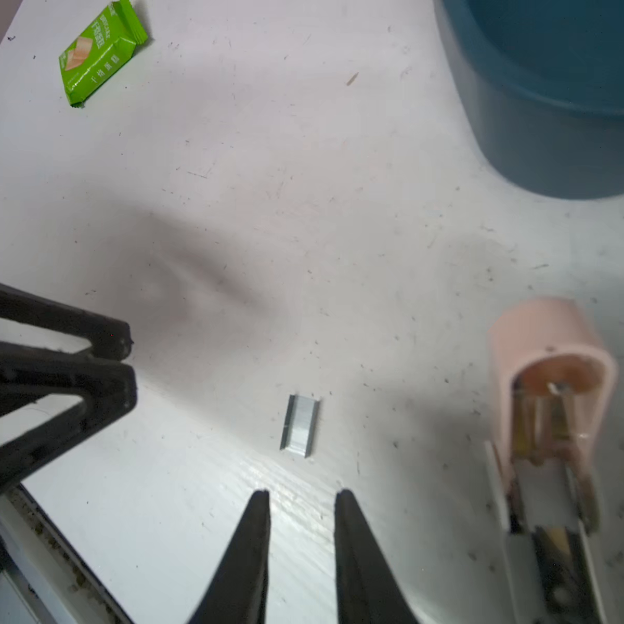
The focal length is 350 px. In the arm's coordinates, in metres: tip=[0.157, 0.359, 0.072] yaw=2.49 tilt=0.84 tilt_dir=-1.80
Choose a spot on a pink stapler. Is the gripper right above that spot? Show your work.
Pink stapler: at (554, 369)
Where the gripper would land: (357, 473)
Offset right in the picture ~ 0.063 m
Offset up in the picture ~ 0.031 m
Picture right, in the arm's axes = (cos(yaw), sin(yaw)) = (cos(2.49), sin(2.49)) = (-0.795, 0.606)
Picture up, in the arm's axes = (-sin(yaw), cos(yaw)) = (-0.606, -0.795)
Move = offset right * picture right + offset up * picture up = 0.063 * (-0.795, 0.606) + 0.031 * (-0.606, -0.795) = (-0.069, 0.014) m
Goal = tip + move = (0.157, 0.359) + (-0.069, 0.014) = (0.088, 0.373) m
Length of the move = sqrt((-0.069)**2 + 0.014**2) = 0.070 m
Lined up (within 0.02 m)? 0.070 >= 0.02, so no
